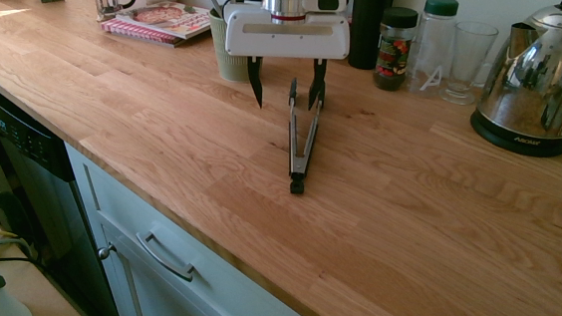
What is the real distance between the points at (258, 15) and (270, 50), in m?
0.06
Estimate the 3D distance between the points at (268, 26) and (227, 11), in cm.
7.0
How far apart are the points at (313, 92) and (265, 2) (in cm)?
17.1
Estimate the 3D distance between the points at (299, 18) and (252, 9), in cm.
7.4
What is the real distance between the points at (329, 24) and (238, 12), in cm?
14.2
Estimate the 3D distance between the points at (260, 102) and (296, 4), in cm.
18.3
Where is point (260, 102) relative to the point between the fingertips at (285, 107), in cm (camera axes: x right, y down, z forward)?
-4.4, -0.9, -1.2
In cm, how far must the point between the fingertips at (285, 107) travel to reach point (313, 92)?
5.9
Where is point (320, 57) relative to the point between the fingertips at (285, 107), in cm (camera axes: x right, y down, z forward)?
5.3, -8.0, -5.5
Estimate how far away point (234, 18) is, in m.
0.62
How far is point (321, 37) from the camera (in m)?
0.62
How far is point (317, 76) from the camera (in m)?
0.65
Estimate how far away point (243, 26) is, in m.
0.62
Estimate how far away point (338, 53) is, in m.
0.62
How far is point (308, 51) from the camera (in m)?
0.63
